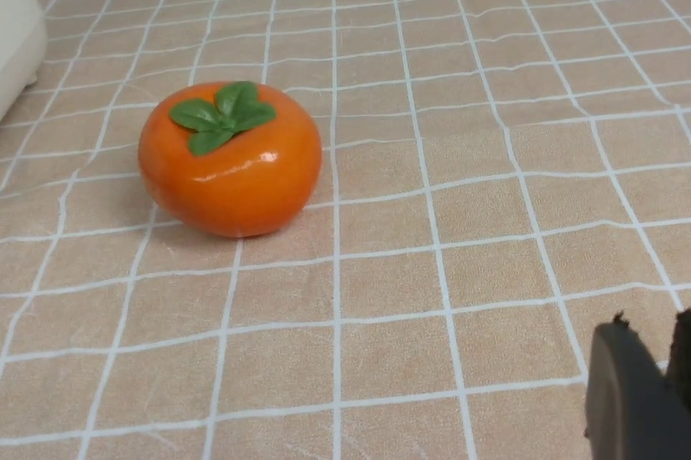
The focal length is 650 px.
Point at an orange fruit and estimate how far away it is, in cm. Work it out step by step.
Position in the image: (230, 143)
Opposite edges: (138, 159), (321, 159)
Apparent span = 321 − 138 = 183 px
Real span ≈ 8.4 cm
Depth = focal length × real span ÷ apparent span = 650 × 8.4 ÷ 183 = 29.8 cm
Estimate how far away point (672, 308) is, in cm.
27.4
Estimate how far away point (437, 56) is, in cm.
43.9
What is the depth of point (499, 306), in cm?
28.1
